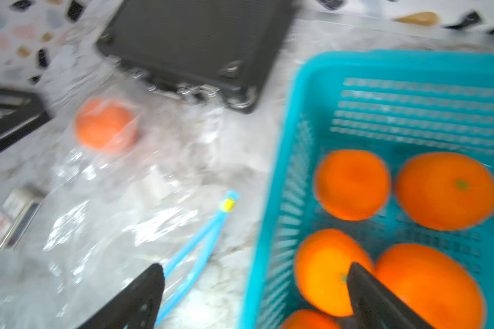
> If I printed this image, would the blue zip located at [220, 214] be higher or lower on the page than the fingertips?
higher
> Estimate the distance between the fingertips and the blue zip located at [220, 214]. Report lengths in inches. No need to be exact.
7
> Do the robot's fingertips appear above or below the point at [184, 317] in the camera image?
above
